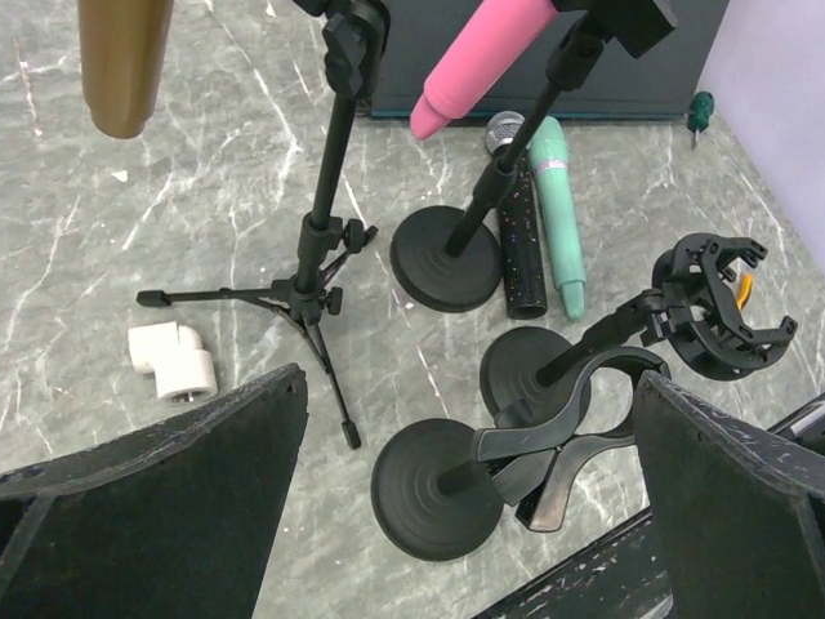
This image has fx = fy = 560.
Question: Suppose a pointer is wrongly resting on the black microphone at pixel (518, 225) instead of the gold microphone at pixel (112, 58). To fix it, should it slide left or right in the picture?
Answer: left

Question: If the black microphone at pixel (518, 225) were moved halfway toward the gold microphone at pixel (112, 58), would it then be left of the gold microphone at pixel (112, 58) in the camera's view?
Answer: no

